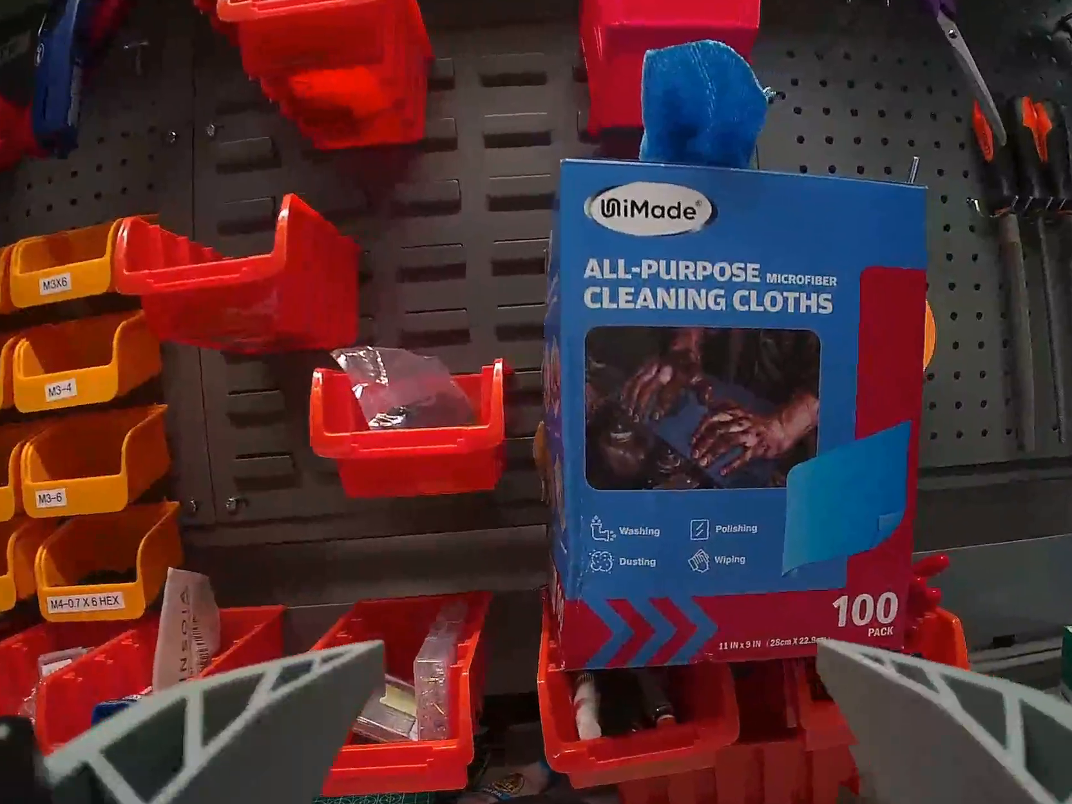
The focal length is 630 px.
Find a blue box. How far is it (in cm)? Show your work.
Location: (734, 321)
Endpoints: (729, 658), (737, 170)
Size in the image = √((737 - 729)² + (658 - 170)²) = 488 px
Real size ≈ 23.2 cm
Distance = focal length · real size / size in the image = 630 · 23.2 / 488 = 30.0 cm
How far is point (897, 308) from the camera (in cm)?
29.3
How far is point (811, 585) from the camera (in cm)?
30.7
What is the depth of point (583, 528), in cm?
29.3
